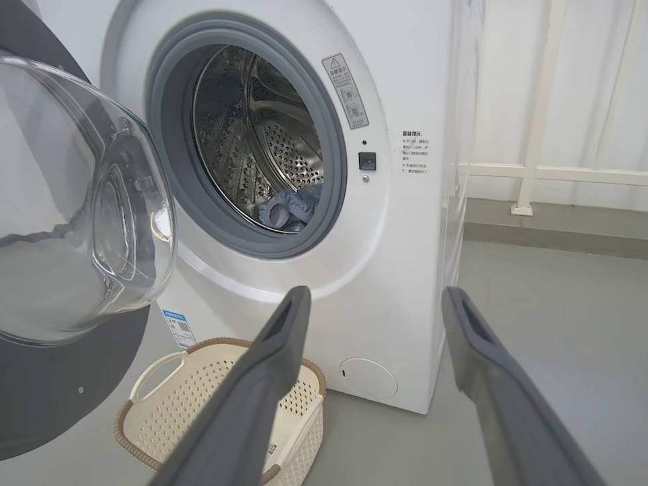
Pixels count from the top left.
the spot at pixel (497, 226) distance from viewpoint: 989mm
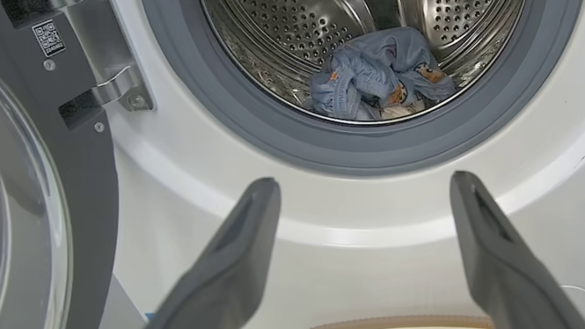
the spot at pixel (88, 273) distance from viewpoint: 327mm
